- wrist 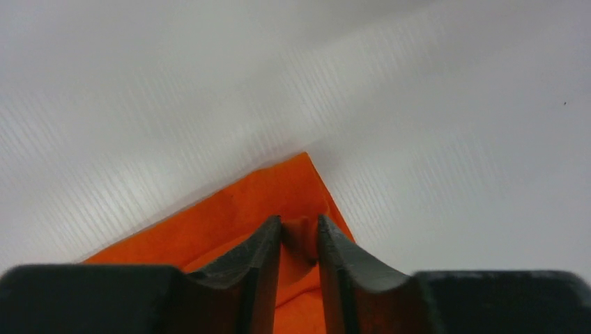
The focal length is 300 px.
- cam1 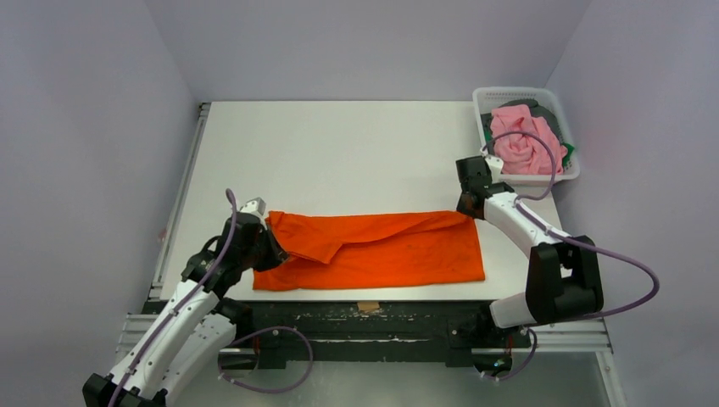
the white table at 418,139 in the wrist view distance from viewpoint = 20.5cm
